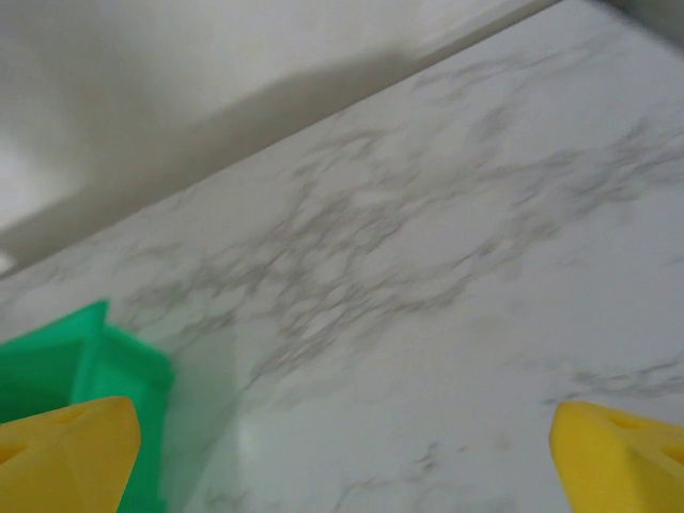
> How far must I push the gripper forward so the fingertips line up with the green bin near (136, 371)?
Roughly 0.164 metres ahead of the tips.
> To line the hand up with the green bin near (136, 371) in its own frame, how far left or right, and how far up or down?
It's 0.147 metres left and 0.123 metres down in the gripper's frame.
